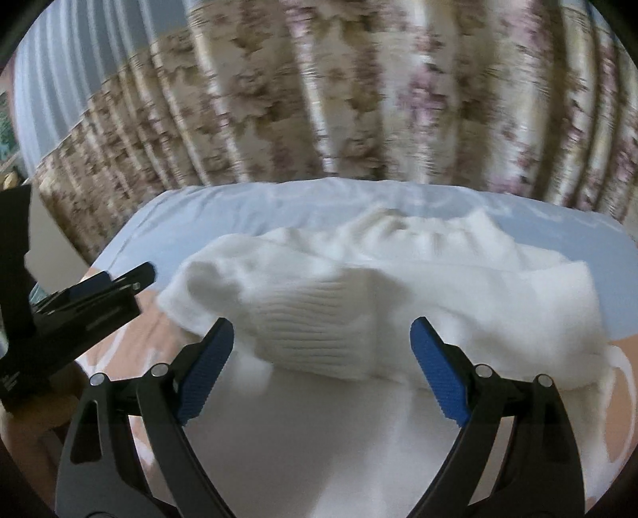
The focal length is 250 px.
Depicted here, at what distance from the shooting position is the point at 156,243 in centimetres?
33.0

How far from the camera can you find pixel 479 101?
35.5cm

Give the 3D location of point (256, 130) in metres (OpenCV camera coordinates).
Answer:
(-0.144, -0.287, 0.507)

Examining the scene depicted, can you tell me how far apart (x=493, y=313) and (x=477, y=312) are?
0.64 inches

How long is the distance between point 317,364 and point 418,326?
0.299 feet

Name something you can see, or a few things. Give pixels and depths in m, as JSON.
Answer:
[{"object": "white knit sweater", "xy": [399, 295], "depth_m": 0.199}]

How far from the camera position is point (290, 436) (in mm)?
133

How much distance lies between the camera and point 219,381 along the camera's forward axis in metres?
0.17

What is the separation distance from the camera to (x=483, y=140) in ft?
1.34

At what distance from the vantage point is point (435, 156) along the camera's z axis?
0.40 metres

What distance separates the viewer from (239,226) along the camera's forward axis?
0.32 m

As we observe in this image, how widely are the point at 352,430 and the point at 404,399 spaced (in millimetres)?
41

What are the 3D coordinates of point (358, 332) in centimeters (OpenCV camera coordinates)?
(2.8, 5.5, 16.9)

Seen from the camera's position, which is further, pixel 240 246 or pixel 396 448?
pixel 240 246

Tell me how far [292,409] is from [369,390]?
0.183 feet

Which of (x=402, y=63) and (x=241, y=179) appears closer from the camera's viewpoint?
(x=402, y=63)

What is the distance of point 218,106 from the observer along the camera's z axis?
0.43m

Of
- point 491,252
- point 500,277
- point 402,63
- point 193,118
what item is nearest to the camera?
point 500,277
